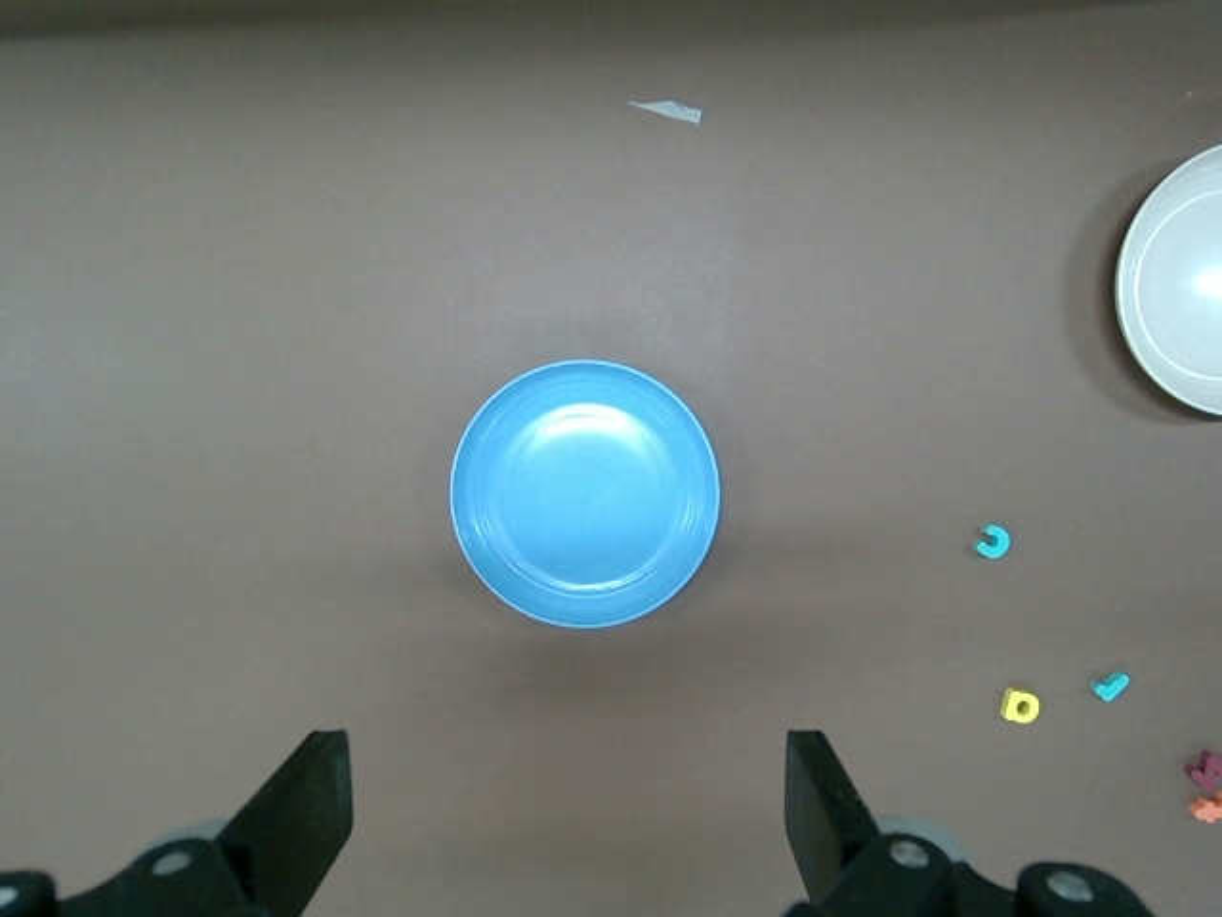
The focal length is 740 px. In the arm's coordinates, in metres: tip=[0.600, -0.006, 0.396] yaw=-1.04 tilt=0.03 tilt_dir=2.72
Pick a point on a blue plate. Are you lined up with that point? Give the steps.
Blue plate: at (583, 491)
Going straight down, the gripper lands at: (616, 494)
Gap right in the image ~ -0.025 m
Gap up in the image ~ 0.002 m
Image right, in the arm's axes = (cos(yaw), sin(yaw)) = (cos(-1.04), sin(-1.04)) = (0.506, -0.862)
Image up, in the arm's axes = (-sin(yaw), cos(yaw)) = (0.862, 0.506)
Move = gap right * image right + gap up * image up = -0.025 * (0.506, -0.862) + 0.002 * (0.862, 0.506) = (-0.011, 0.023) m
Target = tip + move = (0.600, -0.006) + (-0.011, 0.023) = (0.589, 0.017) m
Length of the move = sqrt((-0.011)**2 + 0.023**2) = 0.025 m
Lined up (within 0.02 m)? 0.025 >= 0.02, so no
